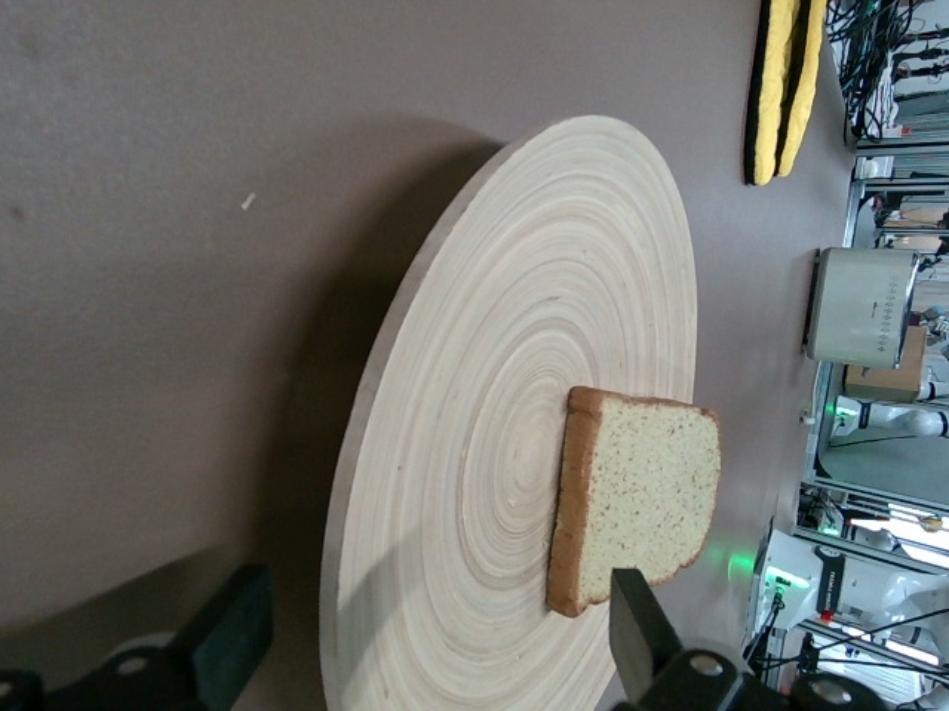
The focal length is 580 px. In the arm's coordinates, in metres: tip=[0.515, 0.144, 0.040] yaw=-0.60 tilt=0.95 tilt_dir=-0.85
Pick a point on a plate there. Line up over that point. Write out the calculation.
Plate there: at (549, 285)
Spot straight below the gripper: (392, 554)
Gap right in the picture ≈ 0.115 m
Gap up in the picture ≈ 0.066 m
Picture right, in the arm's axes = (cos(yaw), sin(yaw)) = (cos(-0.60), sin(-0.60)) = (0.825, -0.565)
Picture up, in the arm's axes = (-sin(yaw), cos(yaw)) = (0.565, 0.825)
Move = gap right × picture right + gap up × picture up = 0.115 × (0.825, -0.565) + 0.066 × (0.565, 0.825) = (0.132, -0.011) m
New position = tip + move = (0.515, 0.144) + (0.132, -0.011) = (0.647, 0.133) m
Length of the move = √(0.132² + (-0.011)²) = 0.132 m
Lined up already (within 0.02 m)? 0.132 ≥ 0.02, so no
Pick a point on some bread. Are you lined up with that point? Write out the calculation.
Bread: at (641, 462)
Spot straight below the gripper: (392, 554)
Gap right in the picture ≈ 0.178 m
Gap up in the picture ≈ -0.038 m (measured in the arm's xy plane; from this camera angle, the point appears above the landing spot)
Picture right, in the arm's axes = (cos(yaw), sin(yaw)) = (cos(-0.60), sin(-0.60)) = (0.825, -0.565)
Picture up, in the arm's axes = (-sin(yaw), cos(yaw)) = (0.565, 0.825)
Move = gap right × picture right + gap up × picture up = 0.178 × (0.825, -0.565) + (-0.038) × (0.565, 0.825) = (0.125, -0.132) m
New position = tip + move = (0.515, 0.144) + (0.125, -0.132) = (0.640, 0.012) m
Length of the move = √(0.125² + (-0.132)²) = 0.182 m
Lined up (within 0.02 m)? 0.182 ≥ 0.02, so no
